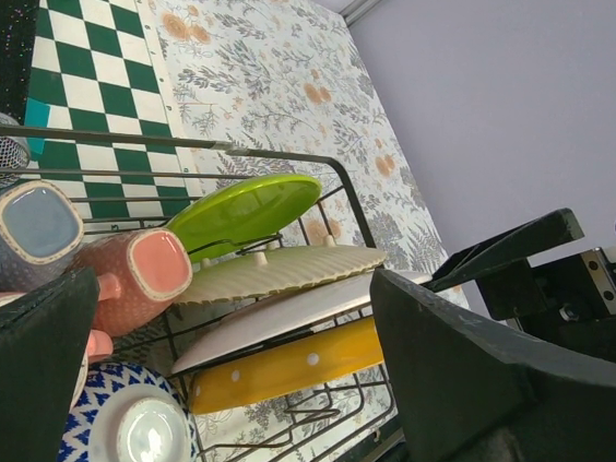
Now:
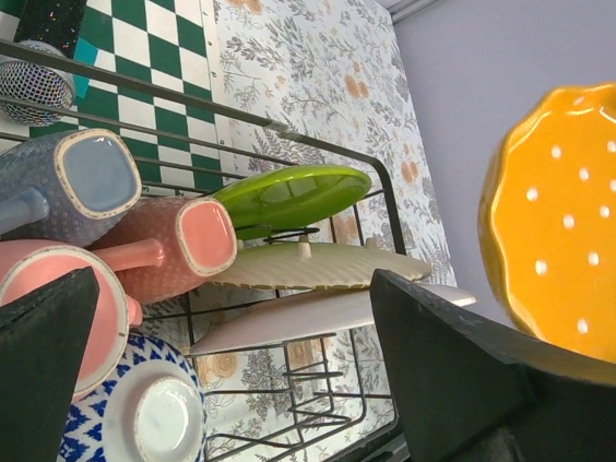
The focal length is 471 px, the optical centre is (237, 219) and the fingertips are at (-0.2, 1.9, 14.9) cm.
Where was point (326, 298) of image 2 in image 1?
[282, 301]
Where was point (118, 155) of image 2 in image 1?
[57, 202]
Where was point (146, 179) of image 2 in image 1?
[114, 216]
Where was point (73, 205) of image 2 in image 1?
[19, 256]
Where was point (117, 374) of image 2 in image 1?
[97, 403]
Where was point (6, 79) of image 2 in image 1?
out of view
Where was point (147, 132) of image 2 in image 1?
[110, 174]
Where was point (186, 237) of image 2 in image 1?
[138, 267]
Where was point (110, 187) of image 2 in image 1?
[53, 232]
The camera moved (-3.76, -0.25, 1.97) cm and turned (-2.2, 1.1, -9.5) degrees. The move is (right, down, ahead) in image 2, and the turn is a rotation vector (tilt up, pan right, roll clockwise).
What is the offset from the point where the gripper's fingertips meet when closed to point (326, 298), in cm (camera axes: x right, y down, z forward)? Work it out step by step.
In image 1: (282, 301)
Lens distortion: small
With the camera's turn undone = (282, 301) rotated by (2.2, -1.1, 9.5) degrees = (260, 288)
Disparity in x = 260 - 326 = -66 px
Pixels from centre = 260 - 237 = 23 px
Depth = (focal length · move right - pixels from centre · move ahead) / disparity = (471 · (-3.76) - 23 · 1.97) / (-66) = (-1770.96 - 45.31) / (-66) = -1816.27 / (-66) = 27.5 cm
Right of the camera = (x - centre x) · depth / focal length = (326 - 237) · 27.5 / 471 = 5.2 cm
Down from the camera = (y - centre y) · depth / focal length = (298 - 219) · 27.5 / 471 = 4.6 cm
Offset = (right, down, depth) - fingertips = (5.2, 4.6, 27.5) - (-0.2, 1.9, 14.9) = (5.4, 2.7, 12.6) cm
Between the fingers? no
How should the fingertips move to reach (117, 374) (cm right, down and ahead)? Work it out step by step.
In image 1: (97, 403)
Lens distortion: small
With the camera's turn undone = (97, 403) rotated by (2.2, -1.1, 9.5) degrees = (62, 358)
Disparity in x = 62 - 117 = -55 px
Pixels from centre = 62 - 237 = -175 px
Depth = (focal length · move right - pixels from centre · move ahead) / disparity = (471 · (-3.76) - (-175) · 1.97) / (-55) = (-1770.96 - (-344.75)) / (-55) = -1426.21 / (-55) = 25.9 cm
Right of the camera = (x - centre x) · depth / focal length = (117 - 237) · 25.9 / 471 = -6.6 cm
Down from the camera = (y - centre y) · depth / focal length = (374 - 219) · 25.9 / 471 = 8.5 cm
Offset = (right, down, depth) - fingertips = (-6.6, 8.5, 25.9) - (-0.2, 1.9, 14.9) = (-6.4, 6.6, 11.0) cm
Between the fingers? no
